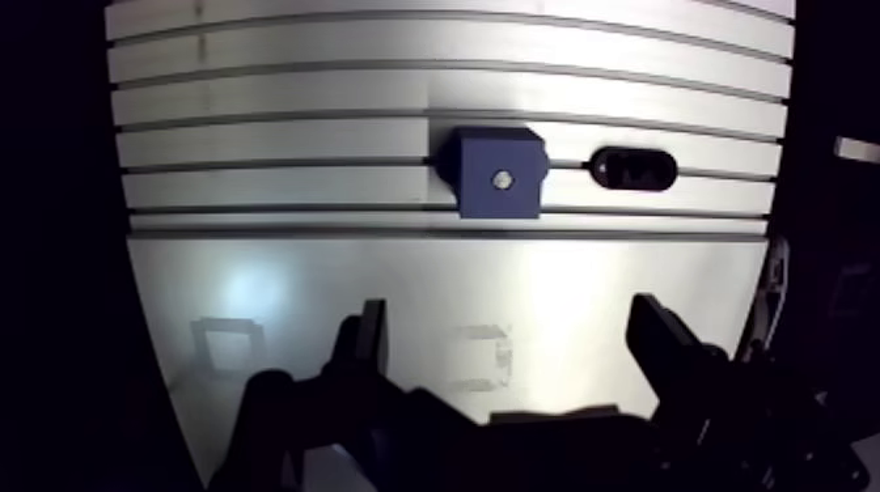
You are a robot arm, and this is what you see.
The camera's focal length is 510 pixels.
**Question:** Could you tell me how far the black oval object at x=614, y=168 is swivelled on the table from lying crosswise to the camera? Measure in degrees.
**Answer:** Roughly 0 degrees

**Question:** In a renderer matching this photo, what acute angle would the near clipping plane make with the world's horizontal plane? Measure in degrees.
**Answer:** Roughly 21 degrees

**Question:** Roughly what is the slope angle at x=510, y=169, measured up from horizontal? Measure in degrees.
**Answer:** Roughly 5 degrees

